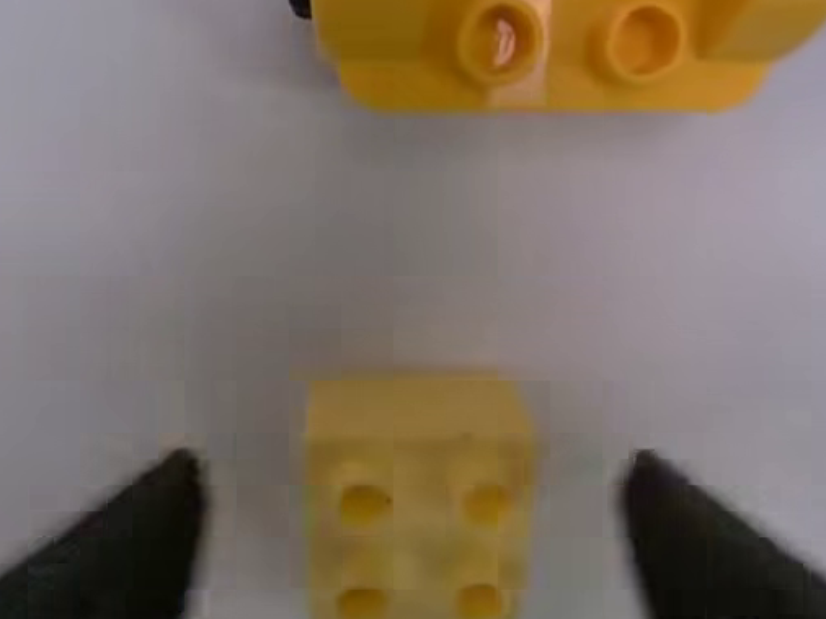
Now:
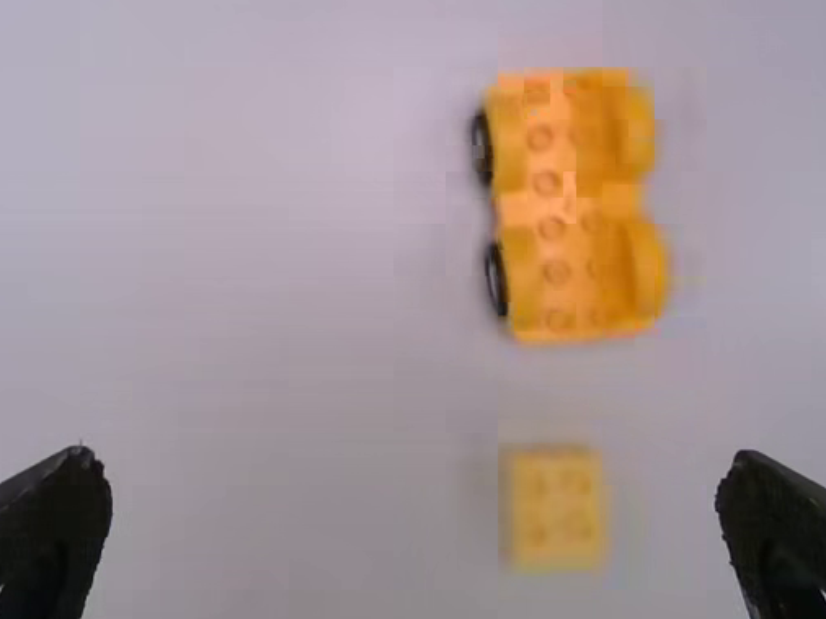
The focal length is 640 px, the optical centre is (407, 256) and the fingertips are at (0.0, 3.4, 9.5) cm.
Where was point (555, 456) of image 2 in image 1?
[430, 393]
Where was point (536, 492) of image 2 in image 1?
[354, 502]
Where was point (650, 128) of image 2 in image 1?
out of view
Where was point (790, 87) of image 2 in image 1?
out of view
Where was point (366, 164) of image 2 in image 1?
out of view
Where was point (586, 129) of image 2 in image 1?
out of view
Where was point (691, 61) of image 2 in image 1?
out of view
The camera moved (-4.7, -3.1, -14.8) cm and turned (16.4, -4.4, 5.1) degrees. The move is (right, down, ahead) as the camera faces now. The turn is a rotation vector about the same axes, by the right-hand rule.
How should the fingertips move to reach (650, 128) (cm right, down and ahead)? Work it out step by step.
Same point in image 1: out of view, so can't triangulate
Estimated depth: about 21.4 cm
Right of the camera = (x - centre x) * depth / focal length = (650 - 407) * 21.4 / 640 = 8.1 cm
Down from the camera = (y - centre y) * depth / focal length = (128 - 256) * 21.4 / 640 = -4.3 cm
Offset = (right, down, depth) - fingertips = (8.1, -4.3, 21.4) - (0.0, 3.4, 9.5) = (8.1, -7.7, 11.9) cm
Between the fingers? no
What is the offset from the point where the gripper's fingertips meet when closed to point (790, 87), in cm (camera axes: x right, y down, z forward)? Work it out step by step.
Same point in image 1: out of view, so can't triangulate
Estimated depth: about 24.5 cm
Right of the camera: about 14.9 cm
Down from the camera: about -6.5 cm
Offset = (right, down, depth) - fingertips = (14.9, -6.5, 24.5) - (0.0, 3.4, 9.5) = (14.9, -9.9, 15.0) cm
Between the fingers? no
